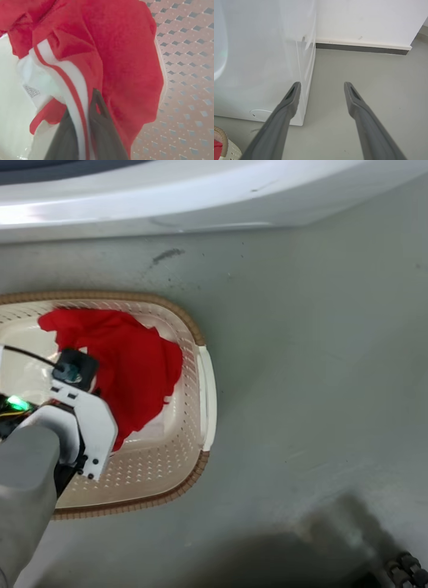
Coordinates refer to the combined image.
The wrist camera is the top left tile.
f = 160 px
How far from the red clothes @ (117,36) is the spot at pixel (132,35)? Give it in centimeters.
1.4 centimeters.
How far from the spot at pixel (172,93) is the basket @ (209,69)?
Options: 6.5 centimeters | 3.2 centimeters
6.5 centimeters
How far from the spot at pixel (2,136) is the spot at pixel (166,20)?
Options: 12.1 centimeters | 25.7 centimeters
25.7 centimeters
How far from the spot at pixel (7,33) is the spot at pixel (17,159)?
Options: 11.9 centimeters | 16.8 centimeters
16.8 centimeters
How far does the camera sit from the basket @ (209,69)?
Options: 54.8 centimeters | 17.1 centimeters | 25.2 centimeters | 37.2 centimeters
17.1 centimeters
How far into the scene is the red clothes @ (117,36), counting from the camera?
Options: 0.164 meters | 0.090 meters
0.164 meters
